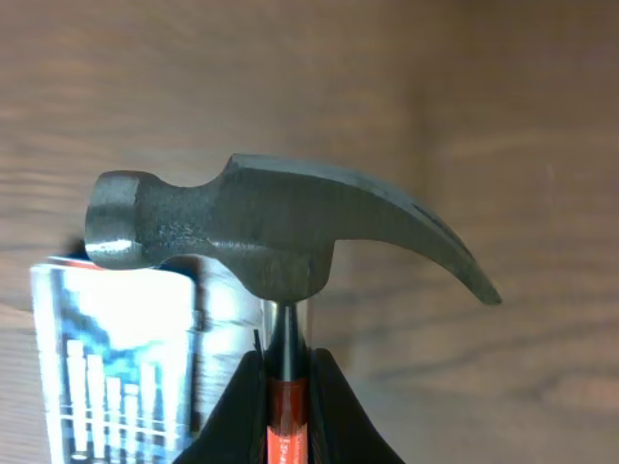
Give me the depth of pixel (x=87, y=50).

17 cm

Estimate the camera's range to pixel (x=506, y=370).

20 cm

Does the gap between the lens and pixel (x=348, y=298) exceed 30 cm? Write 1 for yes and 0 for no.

0

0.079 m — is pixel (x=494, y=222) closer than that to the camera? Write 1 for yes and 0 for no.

0

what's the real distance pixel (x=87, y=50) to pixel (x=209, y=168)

7 cm

